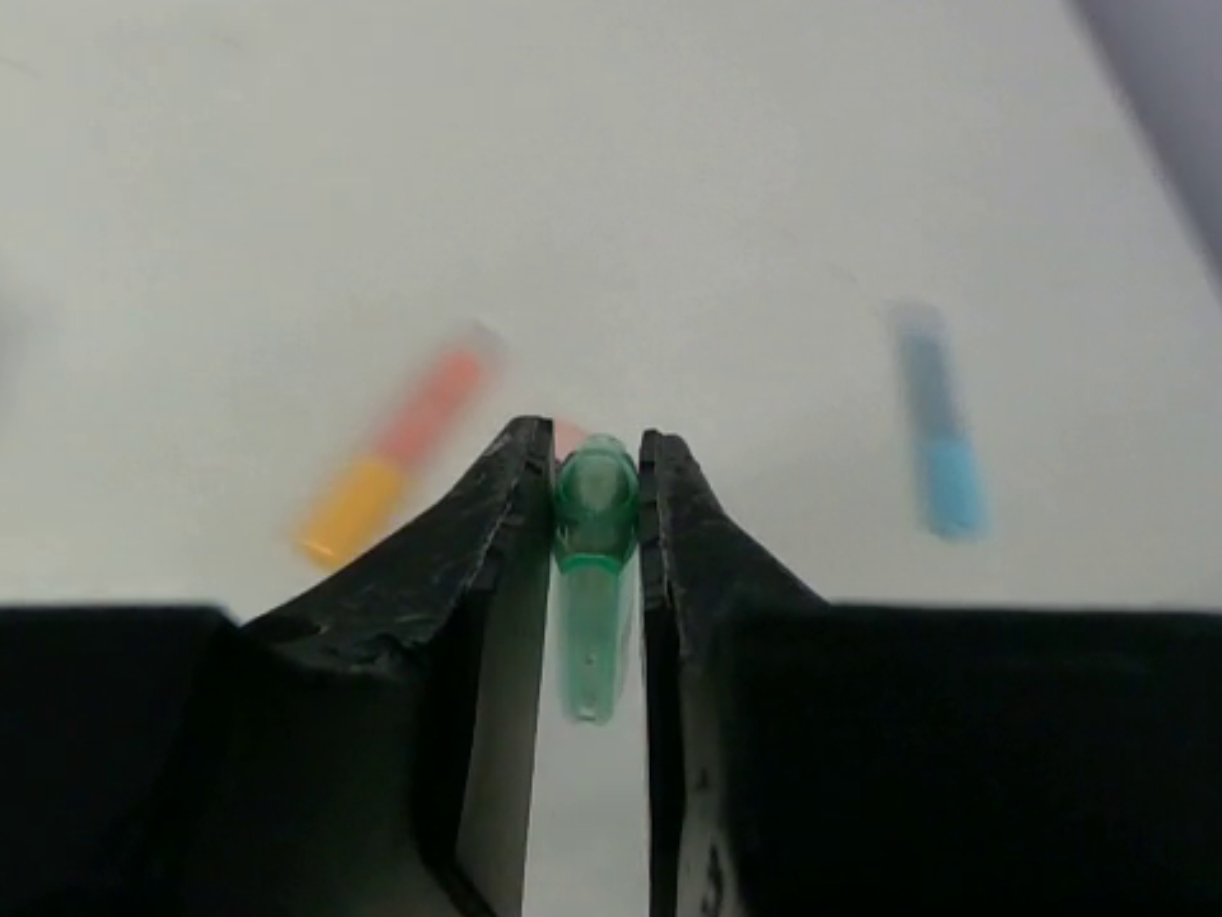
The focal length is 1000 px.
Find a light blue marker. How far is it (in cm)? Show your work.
Position in the image: (938, 421)
Edges: (921, 306), (957, 538)
Apparent size = sqrt((957 - 921)^2 + (538 - 306)^2) = 235 px
Physical size: about 12.0 cm
Distance from the camera = focal length * physical size / apparent size = 1000 * 12.0 / 235 = 51.1 cm
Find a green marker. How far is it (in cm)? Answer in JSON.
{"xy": [594, 510], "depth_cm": 13.6}
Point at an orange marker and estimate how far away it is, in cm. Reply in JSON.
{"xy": [403, 454], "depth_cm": 38.9}
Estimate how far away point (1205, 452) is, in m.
0.56
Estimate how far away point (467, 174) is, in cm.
45.7
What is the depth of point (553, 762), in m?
0.39
